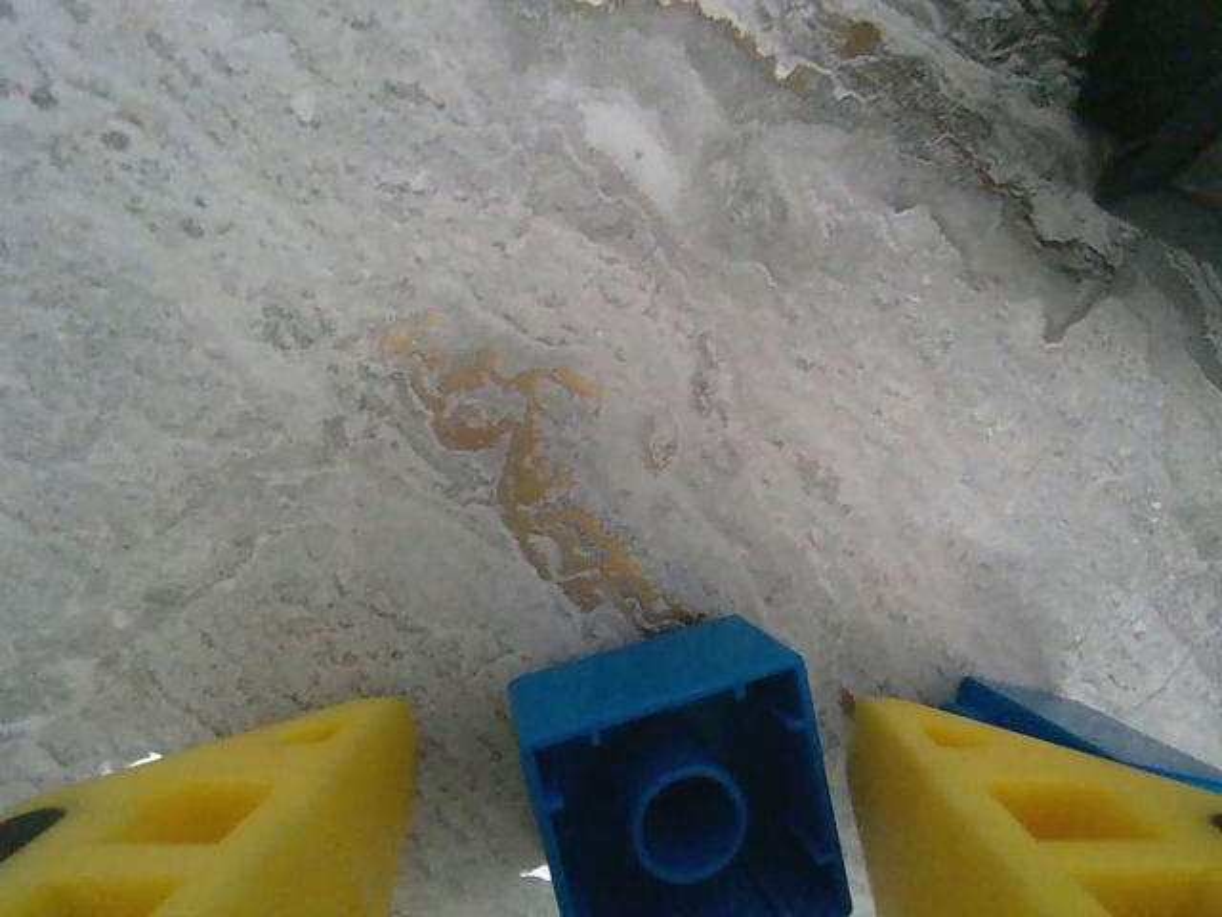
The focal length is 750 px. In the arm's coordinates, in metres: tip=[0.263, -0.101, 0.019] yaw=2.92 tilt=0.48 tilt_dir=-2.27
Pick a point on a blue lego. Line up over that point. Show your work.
Blue lego: at (673, 755)
Going straight down, the gripper lands at: (630, 741)
Gap right in the picture: about 0.003 m
Gap up in the picture: about 0.002 m
Picture right, in the arm's axes = (cos(yaw), sin(yaw)) = (cos(2.92), sin(2.92)) = (-0.976, 0.220)
Picture up, in the arm's axes = (-sin(yaw), cos(yaw)) = (-0.220, -0.976)
Move = gap right * picture right + gap up * picture up = 0.003 * (-0.976, 0.220) + 0.002 * (-0.220, -0.976) = (-0.003, -0.001) m
Target = tip + move = (0.263, -0.101) + (-0.003, -0.001) = (0.260, -0.102) m
Length of the move = sqrt((-0.003)^2 + (-0.001)^2) = 0.003 m
Lined up before moving (within 0.02 m)? 0.003 < 0.02, so yes
